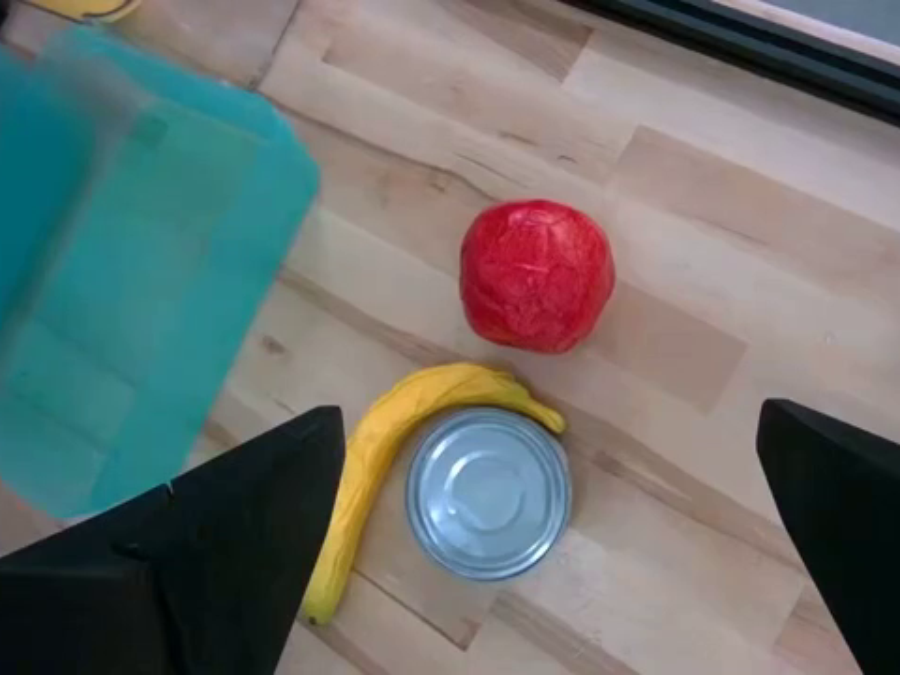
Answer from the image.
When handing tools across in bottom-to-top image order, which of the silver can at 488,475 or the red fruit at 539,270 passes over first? the silver can
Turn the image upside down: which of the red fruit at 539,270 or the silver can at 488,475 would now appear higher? the silver can
